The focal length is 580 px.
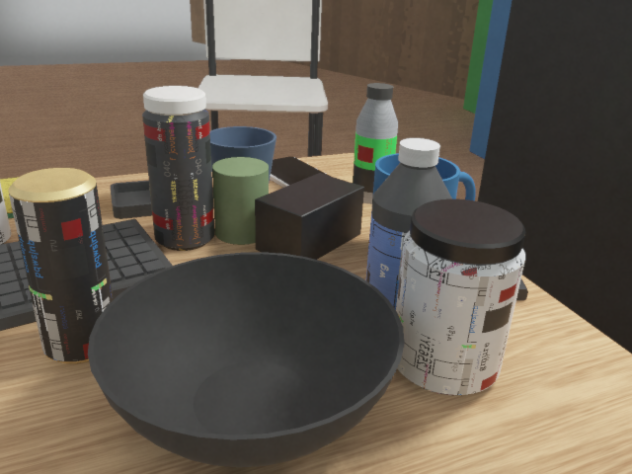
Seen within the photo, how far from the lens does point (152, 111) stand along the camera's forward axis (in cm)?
52.5

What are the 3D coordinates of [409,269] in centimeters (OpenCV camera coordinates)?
(6.2, 2.1, 38.8)

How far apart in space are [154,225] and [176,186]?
0.058 meters

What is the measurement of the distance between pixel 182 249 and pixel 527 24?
0.624 metres

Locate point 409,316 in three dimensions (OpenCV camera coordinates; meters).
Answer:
(0.064, 0.054, 0.397)

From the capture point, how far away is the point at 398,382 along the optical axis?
421 mm

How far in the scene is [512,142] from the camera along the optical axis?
93.3 centimetres

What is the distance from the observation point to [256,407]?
0.388m

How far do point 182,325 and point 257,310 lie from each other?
0.189ft

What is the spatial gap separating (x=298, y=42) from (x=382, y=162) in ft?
5.693

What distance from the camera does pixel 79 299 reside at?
0.403 metres

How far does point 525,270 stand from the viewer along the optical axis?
0.945 m

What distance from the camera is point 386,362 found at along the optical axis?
36.9cm

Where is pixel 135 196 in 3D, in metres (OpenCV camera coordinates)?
(-0.214, -0.049, 0.699)

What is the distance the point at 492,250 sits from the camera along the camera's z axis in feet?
1.167

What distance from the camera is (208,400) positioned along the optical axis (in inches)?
15.47

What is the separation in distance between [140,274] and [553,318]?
0.360 metres
